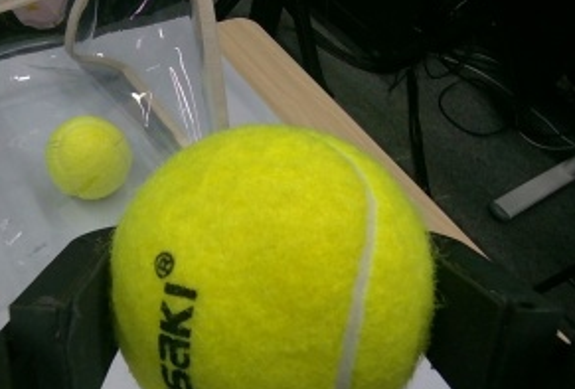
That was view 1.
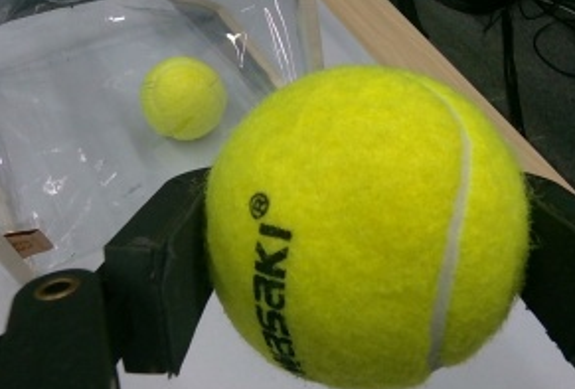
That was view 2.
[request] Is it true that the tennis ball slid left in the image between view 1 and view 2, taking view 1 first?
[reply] no
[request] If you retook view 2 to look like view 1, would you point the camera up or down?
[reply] up
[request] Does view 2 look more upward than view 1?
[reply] no
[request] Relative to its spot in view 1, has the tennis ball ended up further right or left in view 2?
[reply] right
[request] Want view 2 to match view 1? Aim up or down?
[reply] up
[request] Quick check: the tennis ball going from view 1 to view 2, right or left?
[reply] right
